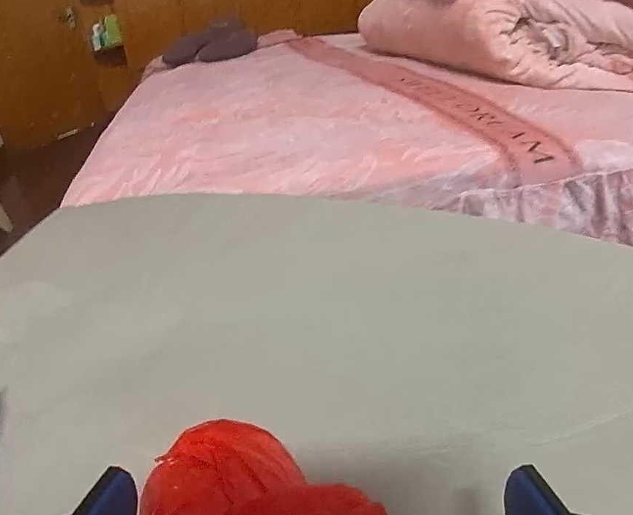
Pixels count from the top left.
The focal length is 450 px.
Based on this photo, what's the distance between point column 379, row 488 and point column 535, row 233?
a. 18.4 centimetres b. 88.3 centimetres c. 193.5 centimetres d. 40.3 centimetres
a

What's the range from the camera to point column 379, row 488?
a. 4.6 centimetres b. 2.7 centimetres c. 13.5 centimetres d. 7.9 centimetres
c

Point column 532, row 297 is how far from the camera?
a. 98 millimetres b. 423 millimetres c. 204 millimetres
c

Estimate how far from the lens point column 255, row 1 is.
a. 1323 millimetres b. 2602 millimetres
b

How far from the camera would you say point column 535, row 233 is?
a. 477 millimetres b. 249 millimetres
b

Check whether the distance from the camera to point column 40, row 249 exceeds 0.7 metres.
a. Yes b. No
b

